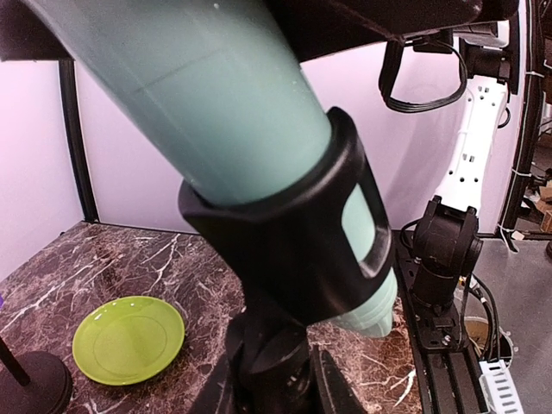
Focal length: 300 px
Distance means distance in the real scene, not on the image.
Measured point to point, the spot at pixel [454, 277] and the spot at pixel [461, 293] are 7.8 cm apart.
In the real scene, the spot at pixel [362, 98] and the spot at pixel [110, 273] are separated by 54.0 cm, point to point.
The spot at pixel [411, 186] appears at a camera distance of 53.7 cm.
